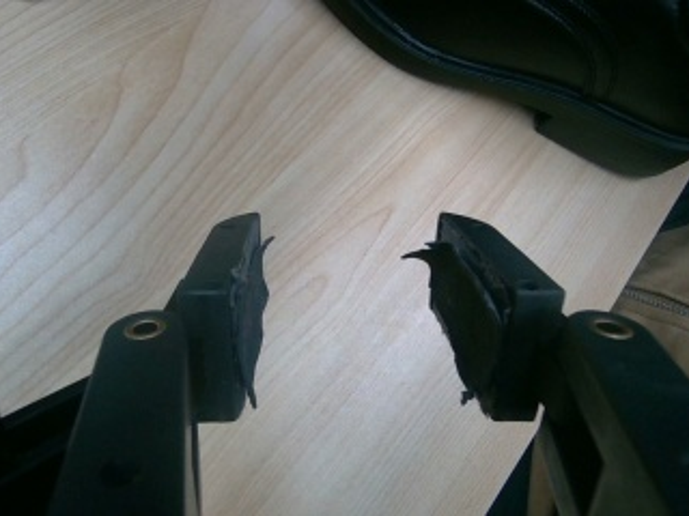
Estimate how far from the lens the point at (33, 373) is. [centimeters]
~17.1 cm.
How far into the scene is the point at (502, 69), counting from the camera? [centimeters]
~24.0 cm.
does the point at (72, 123) exceed 9 cm in distance from the camera
Return a boolean.
True
